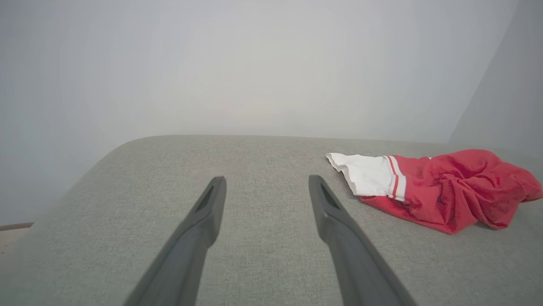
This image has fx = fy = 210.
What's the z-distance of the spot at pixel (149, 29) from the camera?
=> 496 millimeters
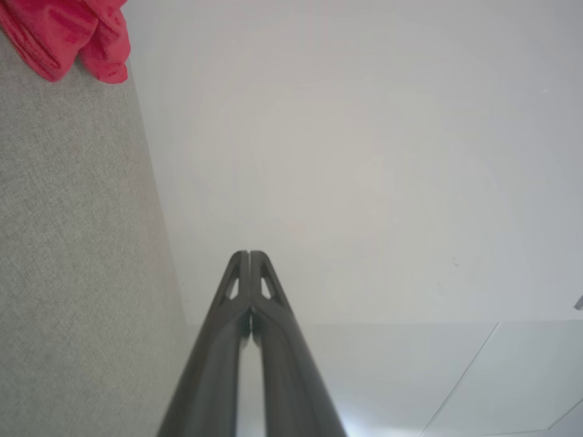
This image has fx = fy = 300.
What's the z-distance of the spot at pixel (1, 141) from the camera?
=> 135 millimeters
